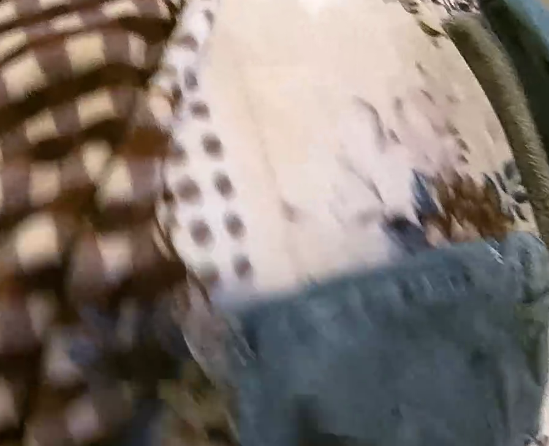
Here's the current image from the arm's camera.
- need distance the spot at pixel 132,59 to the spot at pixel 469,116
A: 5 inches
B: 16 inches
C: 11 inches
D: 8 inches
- B
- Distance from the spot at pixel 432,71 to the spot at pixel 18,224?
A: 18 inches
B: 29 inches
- A
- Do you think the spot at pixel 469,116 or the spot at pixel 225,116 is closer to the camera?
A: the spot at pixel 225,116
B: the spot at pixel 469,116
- A
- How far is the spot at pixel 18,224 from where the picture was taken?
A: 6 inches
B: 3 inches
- A
